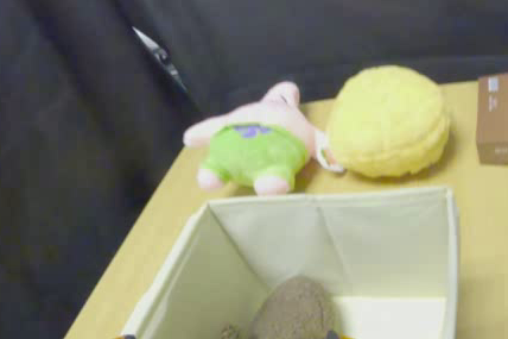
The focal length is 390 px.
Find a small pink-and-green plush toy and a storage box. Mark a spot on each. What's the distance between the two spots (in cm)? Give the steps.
Small pink-and-green plush toy: pixel (262, 138), depth ≈ 50.6 cm
Storage box: pixel (368, 242), depth ≈ 28.7 cm
Offset across the image ≈ 14.3 cm
Depth offset = 50.6 − 28.7 = 21.9 cm
Straight-line distance = √(offset across the image² + depth offset²) = √(14.3² + 21.9²) = 26.2 cm
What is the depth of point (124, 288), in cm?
55.3
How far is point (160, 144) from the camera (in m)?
0.856
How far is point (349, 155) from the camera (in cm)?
45.3
